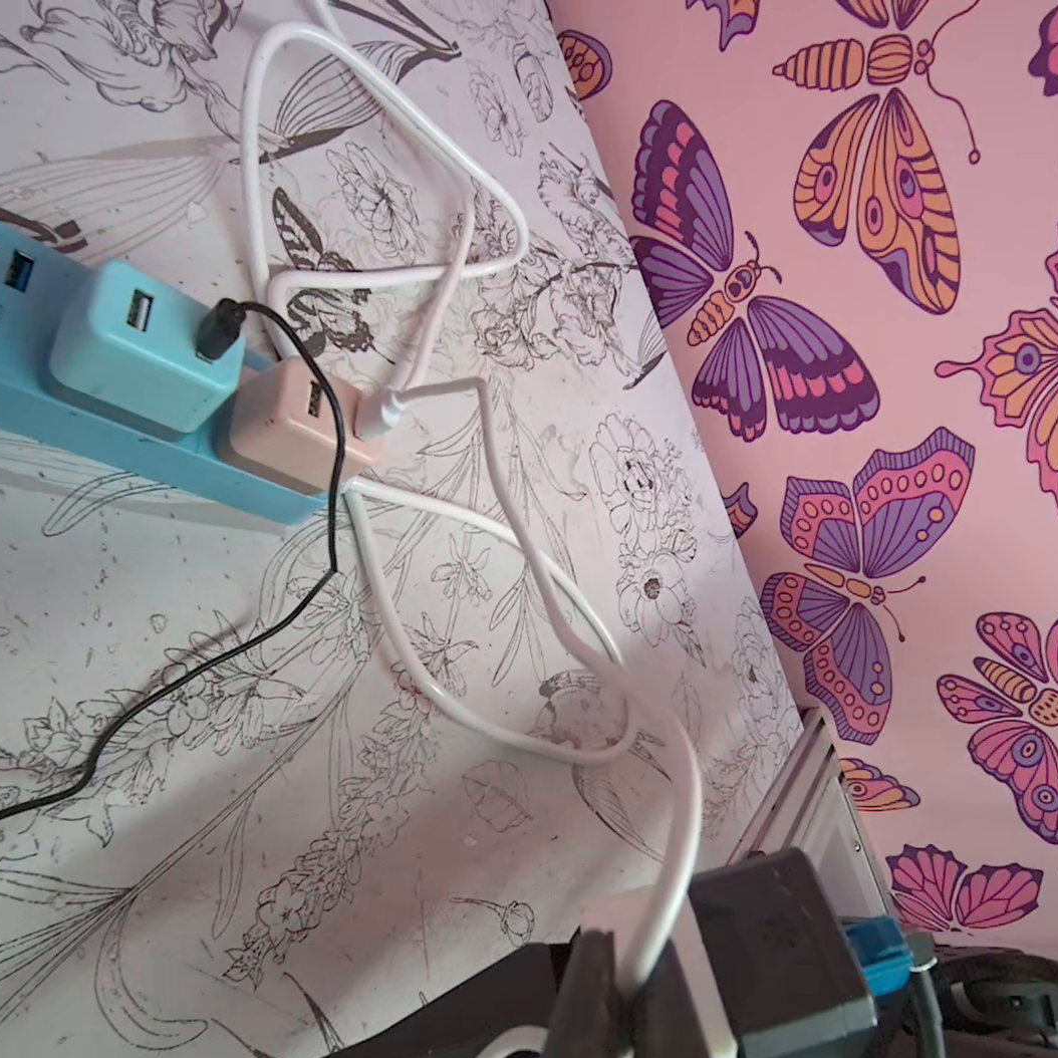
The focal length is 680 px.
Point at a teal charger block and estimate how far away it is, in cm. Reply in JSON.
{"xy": [128, 361], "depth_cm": 19.2}
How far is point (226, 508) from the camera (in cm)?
27.6
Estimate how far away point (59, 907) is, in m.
0.208
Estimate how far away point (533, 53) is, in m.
0.566
